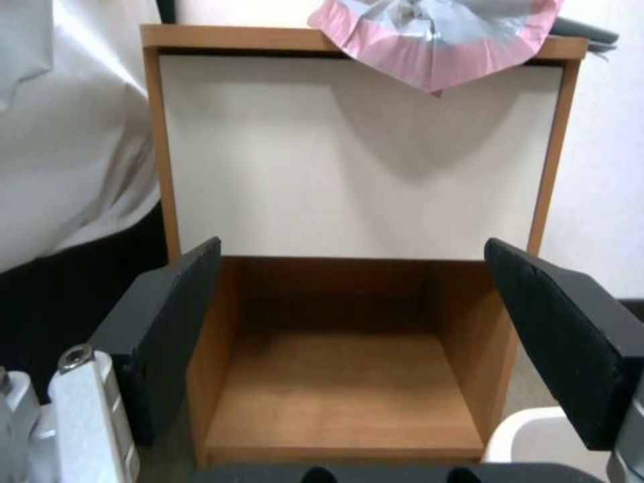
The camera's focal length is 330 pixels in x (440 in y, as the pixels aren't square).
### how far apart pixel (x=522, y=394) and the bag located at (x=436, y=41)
58.6 centimeters

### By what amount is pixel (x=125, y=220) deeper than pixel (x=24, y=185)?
10.7 centimeters

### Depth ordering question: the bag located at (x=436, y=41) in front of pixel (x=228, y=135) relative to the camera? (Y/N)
Y

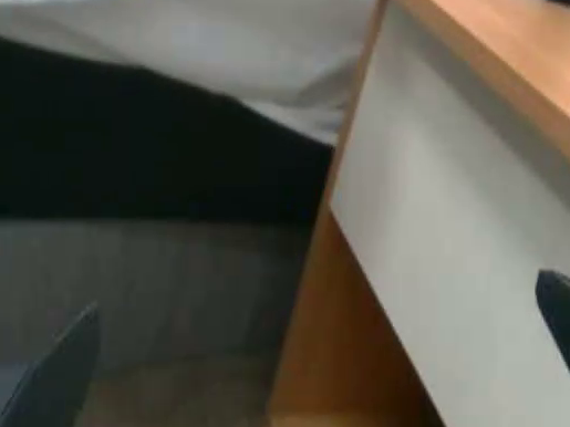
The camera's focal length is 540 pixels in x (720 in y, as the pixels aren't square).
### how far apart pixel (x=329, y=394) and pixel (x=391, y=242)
25.5 centimeters

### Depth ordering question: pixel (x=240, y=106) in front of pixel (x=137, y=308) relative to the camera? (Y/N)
Y

